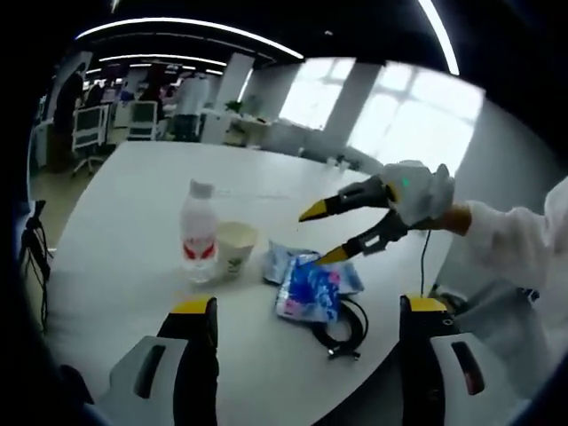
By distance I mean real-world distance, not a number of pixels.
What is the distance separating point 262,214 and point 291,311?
0.316 meters

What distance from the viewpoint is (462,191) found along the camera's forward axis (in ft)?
5.751

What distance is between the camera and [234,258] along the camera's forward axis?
285 millimetres

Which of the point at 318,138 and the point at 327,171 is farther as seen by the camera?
the point at 318,138

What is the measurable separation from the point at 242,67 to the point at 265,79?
33.18 inches

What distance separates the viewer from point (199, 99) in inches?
74.89

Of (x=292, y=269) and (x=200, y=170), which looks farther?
(x=200, y=170)

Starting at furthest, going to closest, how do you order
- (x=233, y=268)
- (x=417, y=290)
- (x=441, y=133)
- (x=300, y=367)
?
(x=441, y=133) → (x=417, y=290) → (x=233, y=268) → (x=300, y=367)

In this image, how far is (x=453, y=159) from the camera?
179.6cm

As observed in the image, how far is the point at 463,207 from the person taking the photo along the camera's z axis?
21.3cm

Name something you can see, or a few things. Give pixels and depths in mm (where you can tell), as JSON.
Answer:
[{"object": "blue packets", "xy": [311, 286], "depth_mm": 310}, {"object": "table", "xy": [134, 205]}]

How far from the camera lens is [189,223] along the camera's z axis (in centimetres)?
20.8

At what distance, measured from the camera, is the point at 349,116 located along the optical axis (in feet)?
9.400

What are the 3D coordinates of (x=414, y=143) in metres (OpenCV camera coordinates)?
(1.575, -1.061, 2.172)

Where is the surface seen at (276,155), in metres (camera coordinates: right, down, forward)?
(-0.171, -0.415, 1.194)

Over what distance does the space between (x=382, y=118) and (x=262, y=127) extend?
2.286 meters

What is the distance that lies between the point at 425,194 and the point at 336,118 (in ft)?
11.273

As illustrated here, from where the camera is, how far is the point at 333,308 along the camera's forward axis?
0.295 m
